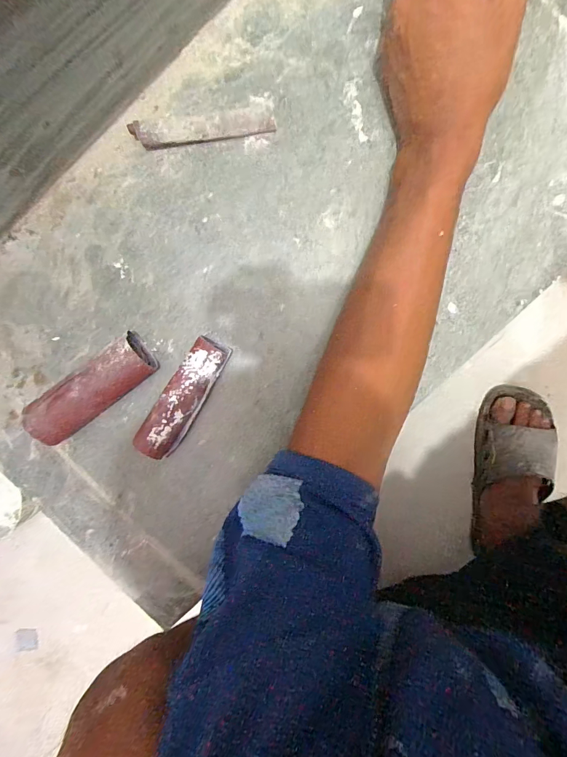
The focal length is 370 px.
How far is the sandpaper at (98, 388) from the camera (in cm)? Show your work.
Edge pixels: (29, 435), (147, 349)
Real span: about 11.2 cm
Span in the image = sqrt((147 - 29)^2 + (435 - 349)^2) = 146 px
Distance from the camera = focal length * real span / span in the image = 370 * 11.2 / 146 = 28.4 cm
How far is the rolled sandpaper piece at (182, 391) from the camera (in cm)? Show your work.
Edge pixels: (218, 343), (147, 457)
Real span: about 10.4 cm
Span in the image = sqrt((218 - 147)^2 + (457 - 343)^2) = 134 px
Distance from the camera = focal length * real span / span in the image = 370 * 10.4 / 134 = 28.7 cm
